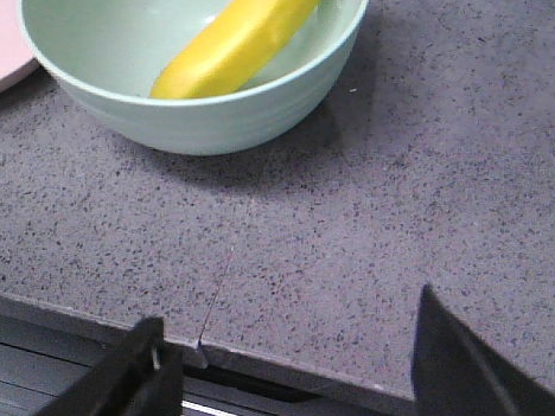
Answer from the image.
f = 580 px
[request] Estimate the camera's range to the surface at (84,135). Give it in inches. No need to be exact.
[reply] About 15 inches
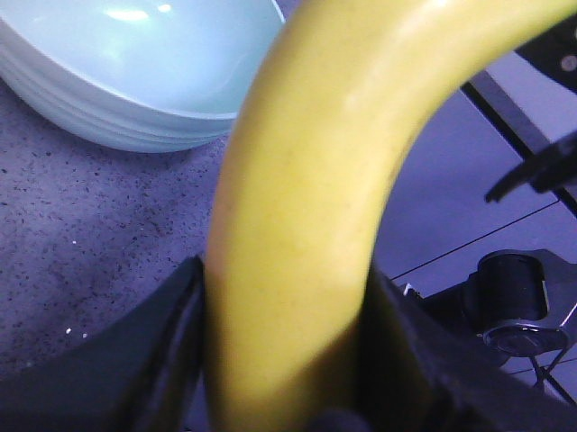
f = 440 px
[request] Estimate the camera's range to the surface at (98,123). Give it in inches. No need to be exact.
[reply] About 9 inches
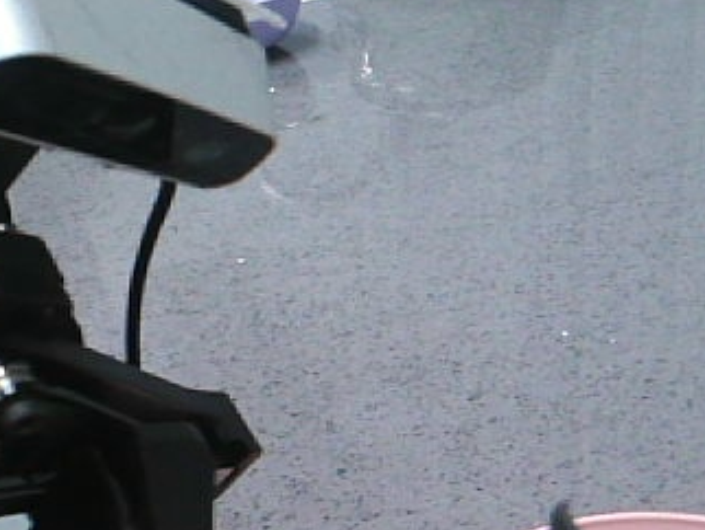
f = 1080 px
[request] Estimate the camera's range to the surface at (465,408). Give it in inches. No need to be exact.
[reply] About 20 inches
